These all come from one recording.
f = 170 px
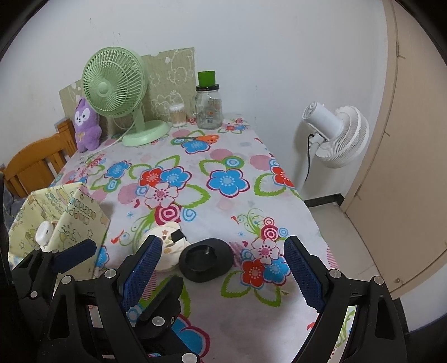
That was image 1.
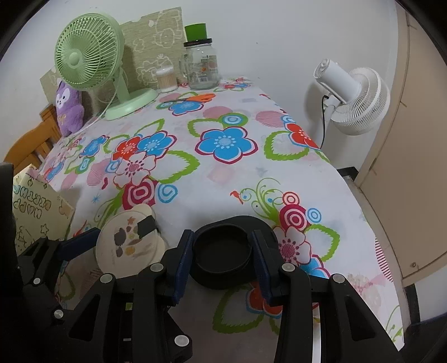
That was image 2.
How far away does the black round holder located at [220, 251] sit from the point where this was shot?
0.119 meters
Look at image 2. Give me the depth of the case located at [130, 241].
0.136 meters
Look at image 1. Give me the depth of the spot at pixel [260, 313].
0.159 meters
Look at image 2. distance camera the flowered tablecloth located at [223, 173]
0.188 meters
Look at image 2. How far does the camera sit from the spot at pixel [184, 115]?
0.296 meters
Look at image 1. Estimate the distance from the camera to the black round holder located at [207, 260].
0.204 meters
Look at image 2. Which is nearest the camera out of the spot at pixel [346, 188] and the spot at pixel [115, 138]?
the spot at pixel [346, 188]
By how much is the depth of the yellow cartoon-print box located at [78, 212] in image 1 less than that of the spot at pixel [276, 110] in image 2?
0.101 meters
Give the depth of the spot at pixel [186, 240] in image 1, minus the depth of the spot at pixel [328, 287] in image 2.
0.172 meters
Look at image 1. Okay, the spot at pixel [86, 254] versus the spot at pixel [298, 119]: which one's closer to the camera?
the spot at pixel [86, 254]
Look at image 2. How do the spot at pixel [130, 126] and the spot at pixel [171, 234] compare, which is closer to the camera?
the spot at pixel [171, 234]
